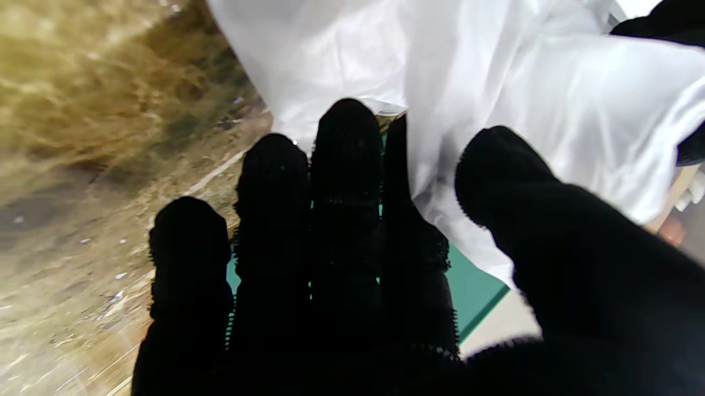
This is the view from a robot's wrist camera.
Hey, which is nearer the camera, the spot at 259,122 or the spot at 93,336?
The spot at 259,122
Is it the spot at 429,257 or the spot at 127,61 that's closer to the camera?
The spot at 127,61
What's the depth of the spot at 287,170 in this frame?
81 mm
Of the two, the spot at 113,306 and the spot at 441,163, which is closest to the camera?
The spot at 441,163
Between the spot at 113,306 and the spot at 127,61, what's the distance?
154 mm
